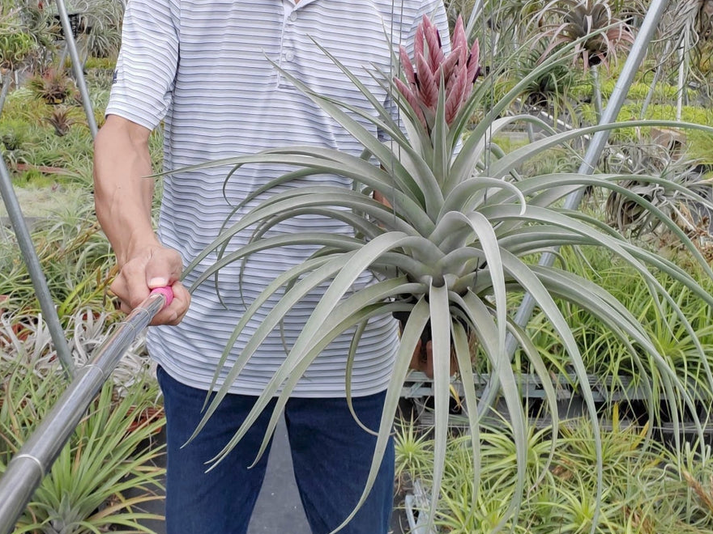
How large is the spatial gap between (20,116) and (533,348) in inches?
206

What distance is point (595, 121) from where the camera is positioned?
106 inches

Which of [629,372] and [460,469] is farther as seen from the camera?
[629,372]

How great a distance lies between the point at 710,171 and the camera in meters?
4.15

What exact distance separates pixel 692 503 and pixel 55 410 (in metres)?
1.66

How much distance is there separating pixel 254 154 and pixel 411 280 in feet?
0.65

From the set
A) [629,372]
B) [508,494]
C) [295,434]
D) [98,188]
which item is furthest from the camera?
[629,372]

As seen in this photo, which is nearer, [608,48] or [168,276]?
[168,276]

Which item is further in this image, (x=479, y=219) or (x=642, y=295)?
(x=642, y=295)

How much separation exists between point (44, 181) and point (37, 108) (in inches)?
59.4

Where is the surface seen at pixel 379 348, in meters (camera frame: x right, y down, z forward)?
(0.03, 0.11, 1.07)

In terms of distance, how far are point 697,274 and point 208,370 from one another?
2.05m

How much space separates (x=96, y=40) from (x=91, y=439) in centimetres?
521

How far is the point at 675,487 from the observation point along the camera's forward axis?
1838 millimetres

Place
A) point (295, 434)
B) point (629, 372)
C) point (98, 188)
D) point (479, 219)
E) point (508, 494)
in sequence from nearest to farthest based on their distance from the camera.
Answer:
point (479, 219) → point (98, 188) → point (295, 434) → point (508, 494) → point (629, 372)

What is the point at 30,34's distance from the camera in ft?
16.0

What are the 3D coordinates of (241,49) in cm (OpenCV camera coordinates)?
(-15, -28, 99)

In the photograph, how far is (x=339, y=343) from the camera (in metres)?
1.06

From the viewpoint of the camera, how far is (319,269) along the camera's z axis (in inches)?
28.2

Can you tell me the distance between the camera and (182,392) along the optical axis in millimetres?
1063

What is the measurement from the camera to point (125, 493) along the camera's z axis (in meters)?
1.93

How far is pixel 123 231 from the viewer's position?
2.72ft

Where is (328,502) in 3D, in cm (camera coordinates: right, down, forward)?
(-4, 33, 111)
